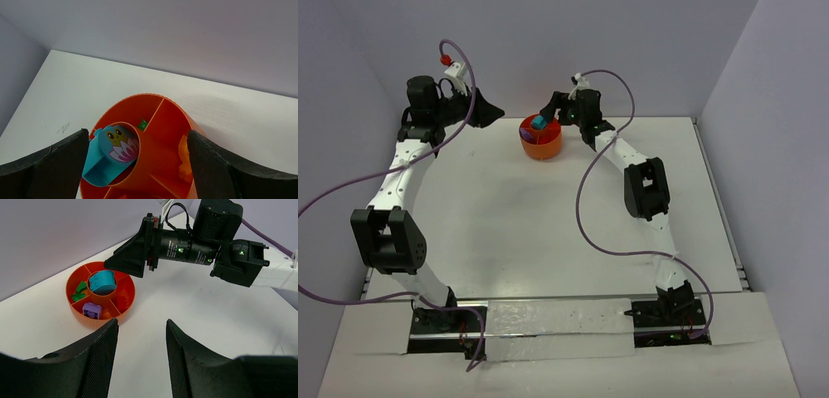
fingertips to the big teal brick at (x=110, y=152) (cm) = 3
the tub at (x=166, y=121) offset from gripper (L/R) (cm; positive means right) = 3
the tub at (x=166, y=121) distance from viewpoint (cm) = 22
